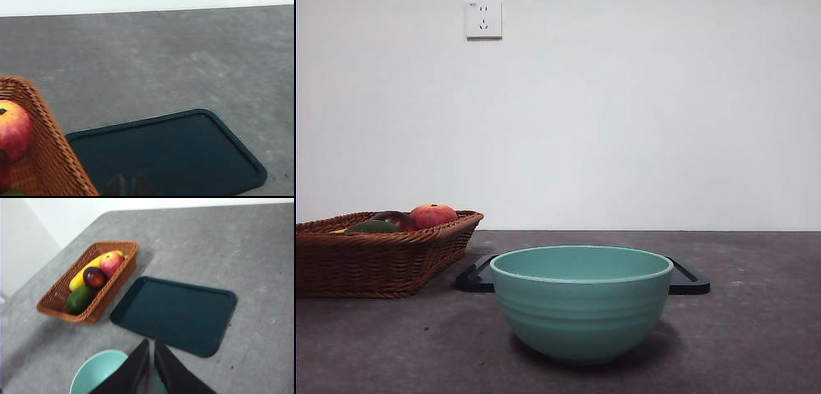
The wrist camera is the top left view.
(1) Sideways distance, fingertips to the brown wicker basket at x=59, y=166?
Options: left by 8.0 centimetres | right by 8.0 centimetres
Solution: left by 8.0 centimetres
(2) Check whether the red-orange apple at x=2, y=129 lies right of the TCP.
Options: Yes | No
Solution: No
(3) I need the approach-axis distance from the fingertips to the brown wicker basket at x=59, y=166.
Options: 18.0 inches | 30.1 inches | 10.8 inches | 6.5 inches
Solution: 10.8 inches
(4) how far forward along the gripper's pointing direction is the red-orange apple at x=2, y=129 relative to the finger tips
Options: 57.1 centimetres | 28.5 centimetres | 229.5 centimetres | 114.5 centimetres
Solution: 28.5 centimetres
